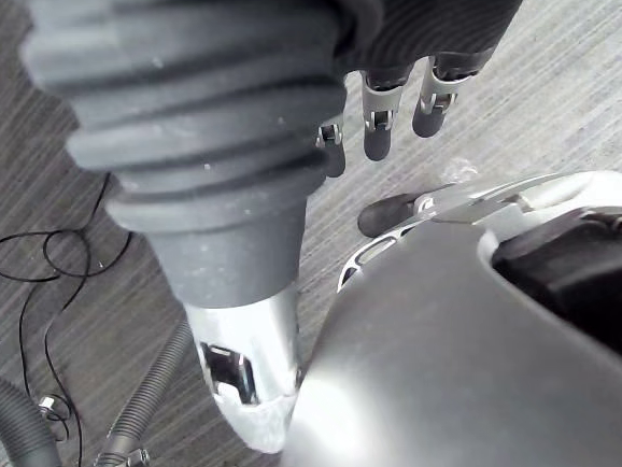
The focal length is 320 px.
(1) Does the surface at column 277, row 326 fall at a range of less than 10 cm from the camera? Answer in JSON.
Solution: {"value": true}
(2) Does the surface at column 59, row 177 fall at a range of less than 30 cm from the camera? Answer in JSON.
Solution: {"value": false}
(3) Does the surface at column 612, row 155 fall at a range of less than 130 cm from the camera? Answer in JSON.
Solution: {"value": true}
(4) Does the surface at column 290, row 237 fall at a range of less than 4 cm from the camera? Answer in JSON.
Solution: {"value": false}
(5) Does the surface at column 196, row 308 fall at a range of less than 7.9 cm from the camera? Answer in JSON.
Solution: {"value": true}
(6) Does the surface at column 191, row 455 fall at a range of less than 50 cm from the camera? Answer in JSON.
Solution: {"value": false}
